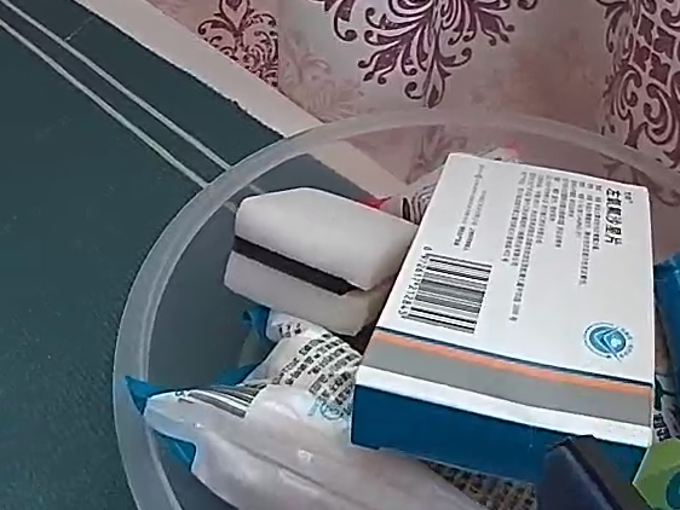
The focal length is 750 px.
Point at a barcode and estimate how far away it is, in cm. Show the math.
Position in the image: (447, 293)
Opposite edges: (411, 282), (482, 300)
Size in the image = √((482 − 411)² + (300 − 282)²) = 73 px
True size ≈ 1.7 cm
Distance from the camera = focal length × true size / size in the image = 750 × 1.7 / 73 = 17.5 cm
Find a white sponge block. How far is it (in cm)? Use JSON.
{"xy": [345, 237], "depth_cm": 20.3}
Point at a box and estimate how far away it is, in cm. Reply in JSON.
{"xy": [513, 330], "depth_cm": 15.5}
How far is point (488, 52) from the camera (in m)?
0.345
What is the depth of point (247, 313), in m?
0.216
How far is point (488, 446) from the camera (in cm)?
14.1
